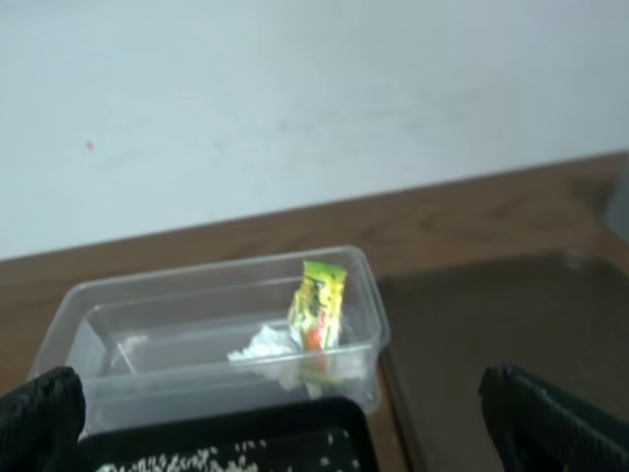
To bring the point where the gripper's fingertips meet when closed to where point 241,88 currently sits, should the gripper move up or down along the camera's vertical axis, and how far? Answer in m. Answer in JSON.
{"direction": "up", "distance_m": 0.236}

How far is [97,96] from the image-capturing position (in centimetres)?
54.5

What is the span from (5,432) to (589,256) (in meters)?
0.64

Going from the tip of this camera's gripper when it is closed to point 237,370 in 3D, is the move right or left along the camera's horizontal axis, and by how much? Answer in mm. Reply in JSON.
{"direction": "left", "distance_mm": 57}

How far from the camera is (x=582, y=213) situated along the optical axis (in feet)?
2.10

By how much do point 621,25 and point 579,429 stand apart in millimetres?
755

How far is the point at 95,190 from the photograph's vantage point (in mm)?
619

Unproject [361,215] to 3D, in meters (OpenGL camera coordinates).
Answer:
(0.070, 0.032, -0.674)

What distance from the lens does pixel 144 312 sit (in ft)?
1.55

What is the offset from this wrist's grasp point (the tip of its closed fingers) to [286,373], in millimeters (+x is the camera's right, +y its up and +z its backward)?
(-16, -84, -271)

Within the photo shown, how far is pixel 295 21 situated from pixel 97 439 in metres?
0.52

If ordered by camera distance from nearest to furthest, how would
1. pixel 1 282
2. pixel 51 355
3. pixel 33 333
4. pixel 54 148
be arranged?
pixel 51 355, pixel 33 333, pixel 54 148, pixel 1 282

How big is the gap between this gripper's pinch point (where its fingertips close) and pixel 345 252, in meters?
0.36

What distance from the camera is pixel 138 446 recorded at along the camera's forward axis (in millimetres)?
384

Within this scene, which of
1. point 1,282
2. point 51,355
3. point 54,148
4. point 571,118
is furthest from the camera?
point 571,118

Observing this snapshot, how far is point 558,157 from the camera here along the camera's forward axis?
2.437ft

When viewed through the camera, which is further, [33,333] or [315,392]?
[33,333]

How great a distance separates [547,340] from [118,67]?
601 mm

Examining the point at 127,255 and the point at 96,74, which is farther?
the point at 127,255

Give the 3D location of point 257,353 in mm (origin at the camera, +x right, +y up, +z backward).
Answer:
(-61, -124, -446)

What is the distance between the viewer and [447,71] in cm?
61.9

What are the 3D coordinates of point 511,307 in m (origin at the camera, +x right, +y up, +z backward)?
(0.226, -0.082, -0.509)

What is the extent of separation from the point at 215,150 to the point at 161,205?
0.13 meters

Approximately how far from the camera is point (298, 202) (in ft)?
2.29

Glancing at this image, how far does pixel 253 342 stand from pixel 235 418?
0.303ft

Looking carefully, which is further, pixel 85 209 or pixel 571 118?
pixel 571 118

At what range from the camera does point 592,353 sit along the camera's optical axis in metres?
0.46
